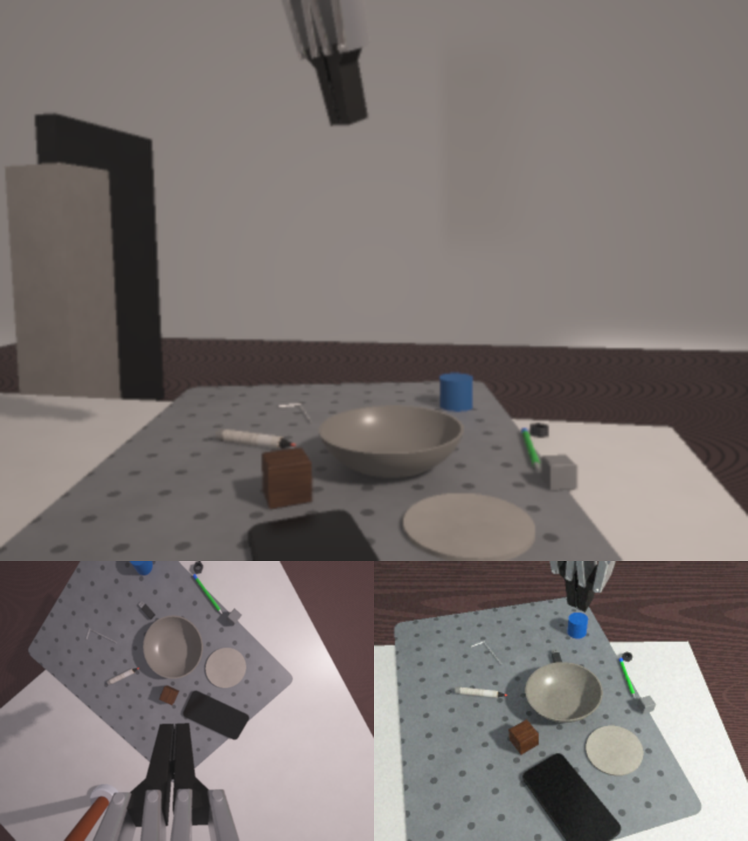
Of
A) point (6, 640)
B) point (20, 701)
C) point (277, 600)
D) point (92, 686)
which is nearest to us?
point (277, 600)

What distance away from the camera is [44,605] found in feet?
3.800

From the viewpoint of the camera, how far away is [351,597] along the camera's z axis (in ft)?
3.107

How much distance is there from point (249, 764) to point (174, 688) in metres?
0.294

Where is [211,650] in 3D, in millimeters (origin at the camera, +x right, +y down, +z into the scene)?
(60, -122, 394)

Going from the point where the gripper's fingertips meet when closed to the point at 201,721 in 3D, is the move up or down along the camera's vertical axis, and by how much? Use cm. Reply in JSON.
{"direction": "down", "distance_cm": 3.0}

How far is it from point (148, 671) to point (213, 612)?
21.2 centimetres

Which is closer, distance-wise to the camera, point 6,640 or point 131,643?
point 131,643

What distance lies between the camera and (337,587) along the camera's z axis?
3.098 ft

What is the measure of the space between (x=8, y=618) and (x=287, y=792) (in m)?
1.988

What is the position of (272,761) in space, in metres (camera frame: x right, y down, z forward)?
(0.232, 0.163, 0.436)

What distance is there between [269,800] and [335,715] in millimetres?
287

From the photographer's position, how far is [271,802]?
0.461m

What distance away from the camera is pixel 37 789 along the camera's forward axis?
549 mm

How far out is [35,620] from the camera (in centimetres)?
118.7

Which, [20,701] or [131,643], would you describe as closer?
[131,643]

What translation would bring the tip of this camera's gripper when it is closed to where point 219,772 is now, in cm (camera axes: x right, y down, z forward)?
(10.1, 18.1, 34.0)

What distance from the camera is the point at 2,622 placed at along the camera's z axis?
1219 millimetres

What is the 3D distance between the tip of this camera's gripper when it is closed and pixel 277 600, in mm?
404

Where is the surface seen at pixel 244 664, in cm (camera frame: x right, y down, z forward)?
(13.8, -8.9, 38.8)

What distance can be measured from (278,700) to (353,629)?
1.062 meters

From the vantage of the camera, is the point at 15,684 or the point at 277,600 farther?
the point at 15,684

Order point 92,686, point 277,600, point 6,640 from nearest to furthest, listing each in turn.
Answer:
1. point 277,600
2. point 92,686
3. point 6,640

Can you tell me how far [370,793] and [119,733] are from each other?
27.45 inches

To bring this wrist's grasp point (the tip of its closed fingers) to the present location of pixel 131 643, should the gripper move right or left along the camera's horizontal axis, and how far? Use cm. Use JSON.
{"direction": "left", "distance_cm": 13.4}

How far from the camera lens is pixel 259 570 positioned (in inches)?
13.86

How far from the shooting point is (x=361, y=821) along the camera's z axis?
0.442m
